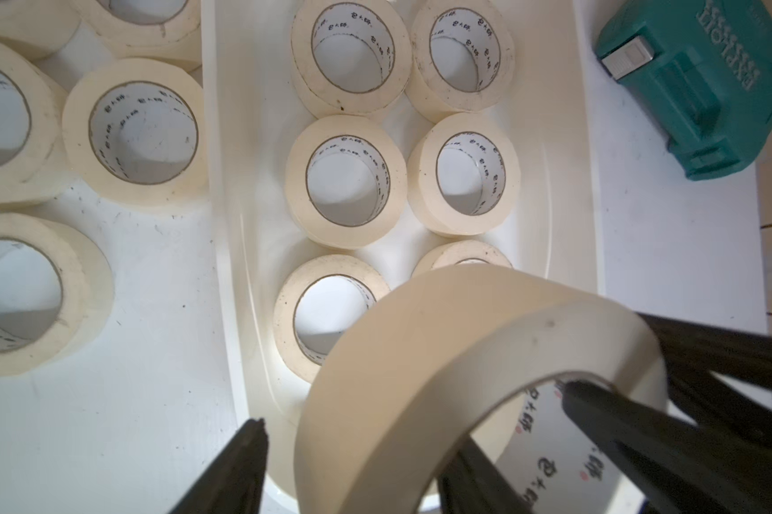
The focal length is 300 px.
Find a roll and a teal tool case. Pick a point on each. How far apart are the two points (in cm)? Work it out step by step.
Roll: pixel (132, 114), depth: about 27.3 cm
Teal tool case: pixel (693, 54), depth: about 35.4 cm
Gap in the image plane: about 61.6 cm
Depth gap = 35.4 - 27.3 = 8.1 cm
Total distance = sqrt(gap in the image plane^2 + depth gap^2) = sqrt(61.6^2 + 8.1^2) = 62.1 cm
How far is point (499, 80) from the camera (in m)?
0.309
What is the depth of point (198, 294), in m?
0.282
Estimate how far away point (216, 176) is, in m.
0.202
